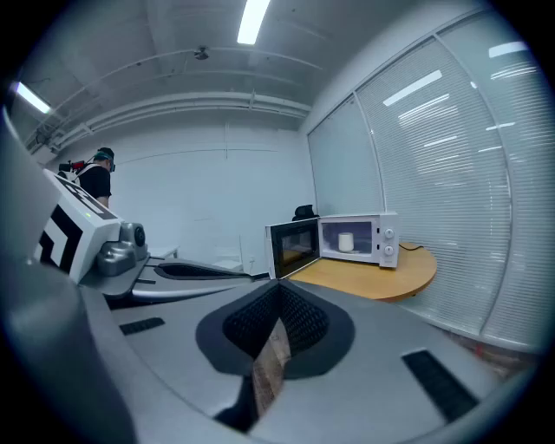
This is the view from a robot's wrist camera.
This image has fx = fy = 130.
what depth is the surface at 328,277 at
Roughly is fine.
Roughly 55 cm from the viewpoint.

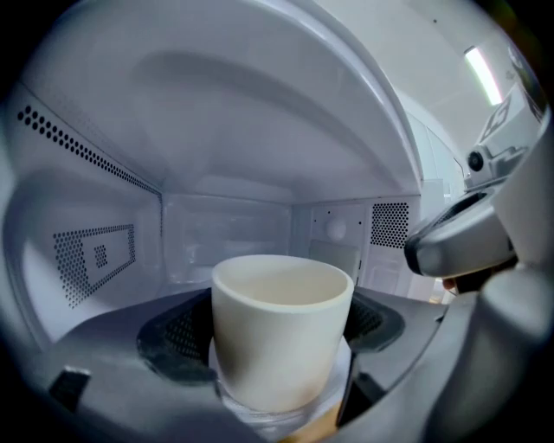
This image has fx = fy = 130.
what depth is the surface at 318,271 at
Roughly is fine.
Roughly 9 cm from the viewpoint.

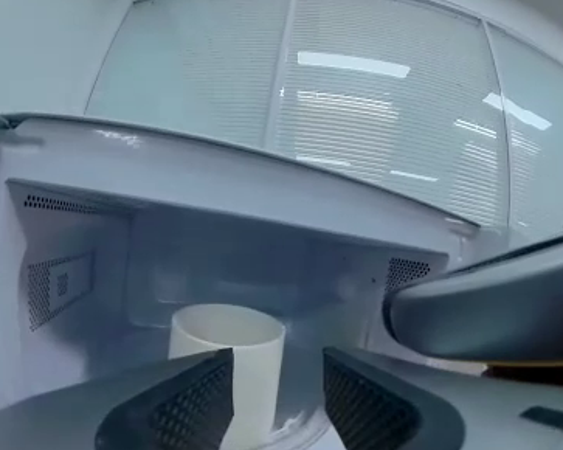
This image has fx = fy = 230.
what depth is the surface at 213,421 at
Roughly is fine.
Roughly 8 cm from the viewpoint.

